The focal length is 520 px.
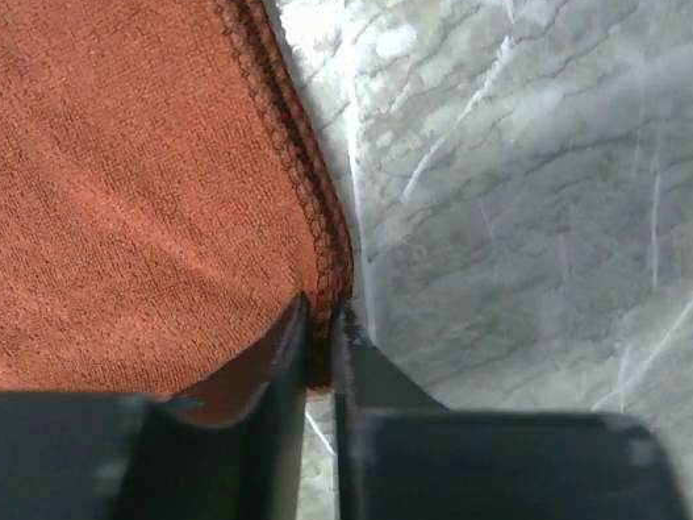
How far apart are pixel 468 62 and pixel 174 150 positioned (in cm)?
7.6

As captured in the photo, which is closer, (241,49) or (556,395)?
(241,49)

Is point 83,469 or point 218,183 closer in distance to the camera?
point 83,469

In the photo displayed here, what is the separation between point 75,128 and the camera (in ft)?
0.426

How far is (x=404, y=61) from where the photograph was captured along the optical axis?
12.4 centimetres

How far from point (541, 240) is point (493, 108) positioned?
3.7cm

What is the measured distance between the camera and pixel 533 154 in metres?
0.129

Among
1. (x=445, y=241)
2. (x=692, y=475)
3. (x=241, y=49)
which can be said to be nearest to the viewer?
(x=692, y=475)

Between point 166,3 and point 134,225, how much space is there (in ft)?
0.186

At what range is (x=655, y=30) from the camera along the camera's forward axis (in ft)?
0.376

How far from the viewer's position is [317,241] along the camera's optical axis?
13.5cm

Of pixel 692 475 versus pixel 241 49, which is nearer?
pixel 692 475

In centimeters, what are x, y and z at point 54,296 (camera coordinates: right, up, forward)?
(-8.6, -1.1, 15.0)

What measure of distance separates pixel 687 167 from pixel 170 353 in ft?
0.486

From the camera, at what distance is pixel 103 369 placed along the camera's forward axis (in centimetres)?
15.8

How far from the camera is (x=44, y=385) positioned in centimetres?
16.3

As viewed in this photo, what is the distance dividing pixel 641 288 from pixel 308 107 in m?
0.101

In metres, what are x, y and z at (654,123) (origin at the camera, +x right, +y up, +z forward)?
(0.074, 0.033, 0.122)

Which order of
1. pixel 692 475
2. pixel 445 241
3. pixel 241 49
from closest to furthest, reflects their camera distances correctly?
1. pixel 692 475
2. pixel 241 49
3. pixel 445 241

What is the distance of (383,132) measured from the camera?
13.2 centimetres

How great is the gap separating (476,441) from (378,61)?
110 mm

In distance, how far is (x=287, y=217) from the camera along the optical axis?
0.135 m

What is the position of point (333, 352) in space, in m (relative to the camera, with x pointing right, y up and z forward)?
(-0.004, -0.024, 0.138)
